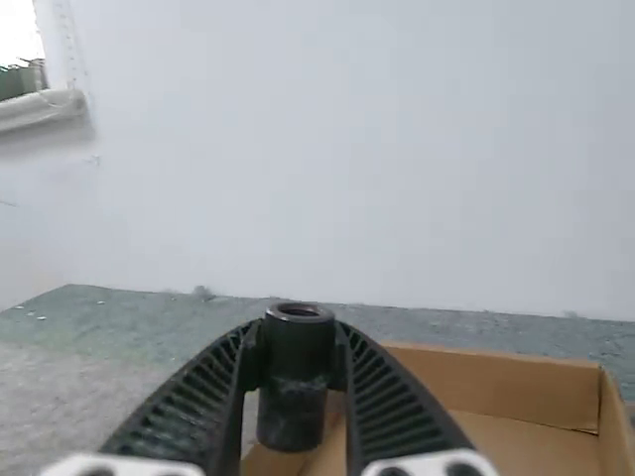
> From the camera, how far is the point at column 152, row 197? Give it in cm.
53.6
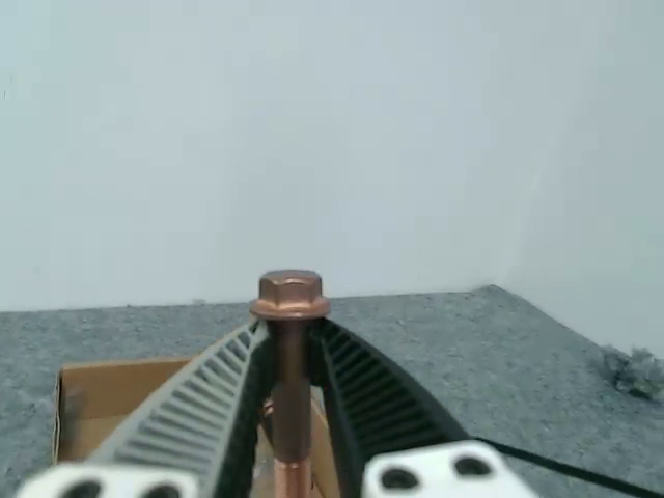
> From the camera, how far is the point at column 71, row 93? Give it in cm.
49.0
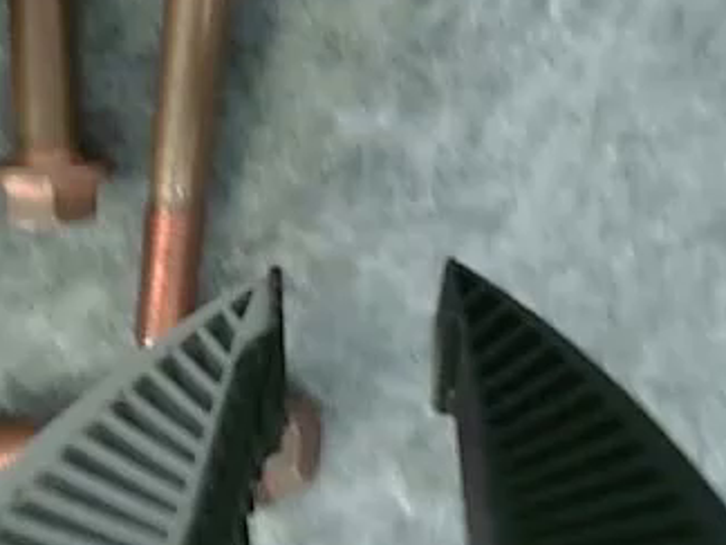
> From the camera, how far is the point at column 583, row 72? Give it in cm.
14.8
